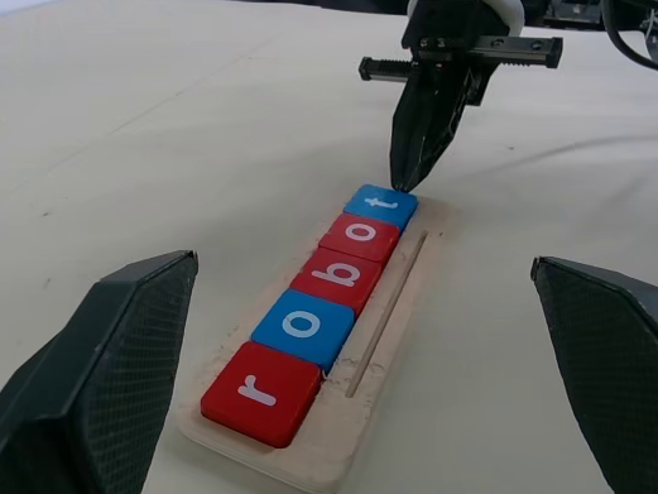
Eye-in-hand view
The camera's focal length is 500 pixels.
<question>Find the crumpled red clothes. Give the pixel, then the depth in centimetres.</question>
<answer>This photo doesn't show any crumpled red clothes.</answer>
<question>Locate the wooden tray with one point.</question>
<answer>(383,329)</answer>
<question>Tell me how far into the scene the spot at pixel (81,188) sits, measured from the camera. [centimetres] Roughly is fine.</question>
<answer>About 28 cm.</answer>
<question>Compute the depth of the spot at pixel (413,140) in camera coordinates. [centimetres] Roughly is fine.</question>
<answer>26 cm.</answer>
